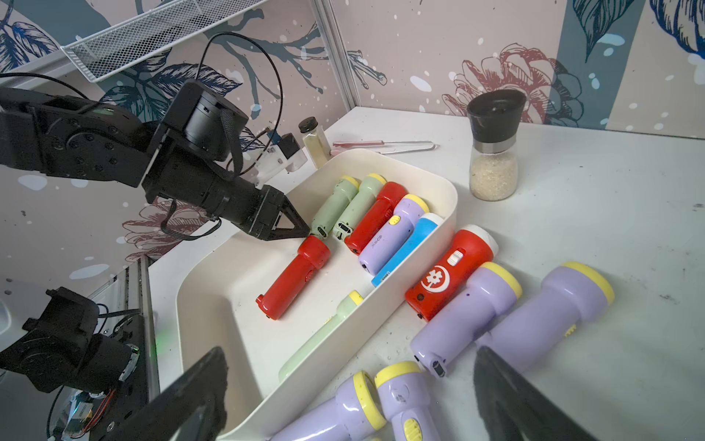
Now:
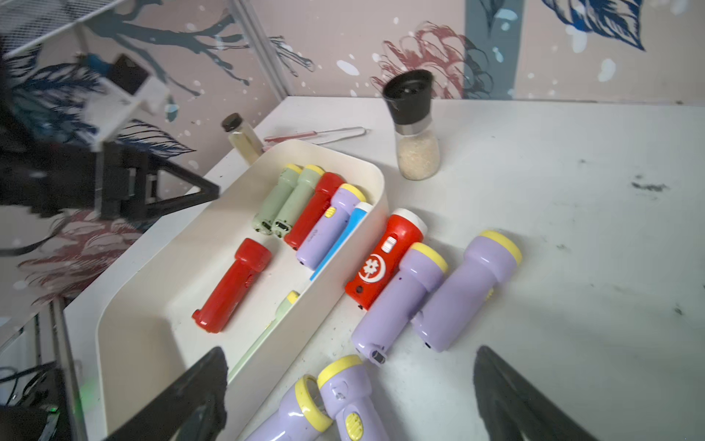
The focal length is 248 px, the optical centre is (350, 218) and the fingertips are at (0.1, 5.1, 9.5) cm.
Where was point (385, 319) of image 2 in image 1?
[449, 333]
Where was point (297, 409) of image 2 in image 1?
[354, 402]
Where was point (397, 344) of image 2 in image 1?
[459, 361]
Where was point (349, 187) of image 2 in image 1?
[415, 198]
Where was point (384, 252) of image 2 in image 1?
[450, 265]
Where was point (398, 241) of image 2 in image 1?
[465, 256]
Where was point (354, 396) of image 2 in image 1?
[414, 402]
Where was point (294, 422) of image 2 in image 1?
[350, 413]
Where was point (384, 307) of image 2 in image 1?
[448, 321]
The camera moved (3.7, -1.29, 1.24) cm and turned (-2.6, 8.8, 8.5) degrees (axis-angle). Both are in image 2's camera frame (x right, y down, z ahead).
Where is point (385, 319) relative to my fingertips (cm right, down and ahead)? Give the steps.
Same point in image 1: (449, 333)
Lens distortion: small
Corrected for the turn = (449, 333) rotated by (2.6, -8.8, -8.5) degrees = (420, 302)
Disparity in x = 420 − 385 = 35 px
Pixels from centre = 420 − 350 = 70 px
Depth = (focal length × move right − pixels from centre × move ahead) ÷ disparity = (248 × 3.7 − 70 × 1.24) ÷ 35 = (917.6 − 86.8) ÷ 35 = 830.8 ÷ 35 = 23.7 cm
Right of the camera ≈ 3.4 cm
Down from the camera ≈ 9.1 cm
From the fingertips = (right, down, depth) − fingertips = (3.4, 9.1, 23.7) − (0.1, 5.1, 9.5) = (3.3, 4.0, 14.2) cm
Between the fingers? no
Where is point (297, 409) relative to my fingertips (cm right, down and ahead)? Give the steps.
Same point in image 1: (354, 402)
Lens distortion: small
Corrected for the turn = (354, 402) rotated by (2.6, -8.8, -8.5) degrees = (342, 386)
Disparity in x = 342 − 297 = 45 px
Pixels from centre = 342 − 350 = -8 px
Depth = (focal length × move right − pixels from centre × move ahead) ÷ disparity = (248 × 3.7 − (-8) × 1.24) ÷ 45 = (917.6 − (-9.92)) ÷ 45 = 927.52 ÷ 45 = 20.6 cm
Right of the camera ≈ -4.4 cm
Down from the camera ≈ 14.9 cm
From the fingertips = (right, down, depth) − fingertips = (-4.4, 14.9, 20.6) − (0.1, 5.1, 9.5) = (-4.5, 9.8, 11.1) cm
Between the fingers? no
